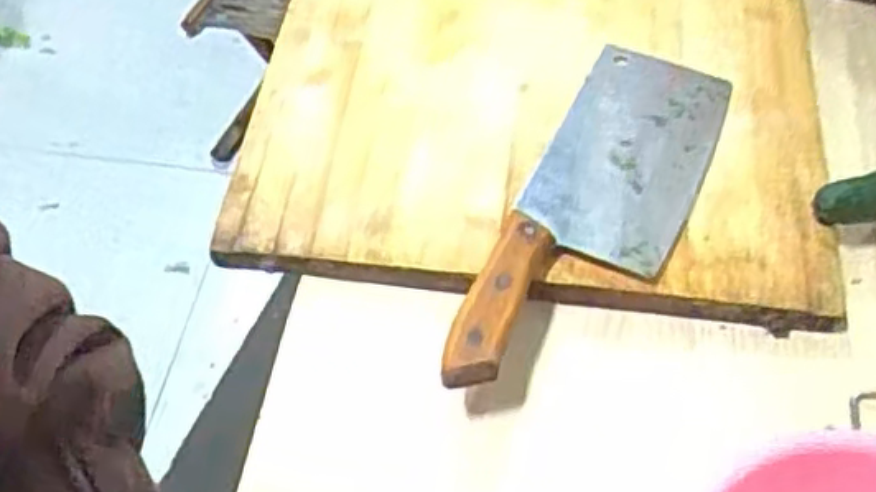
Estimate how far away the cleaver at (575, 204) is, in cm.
56.9
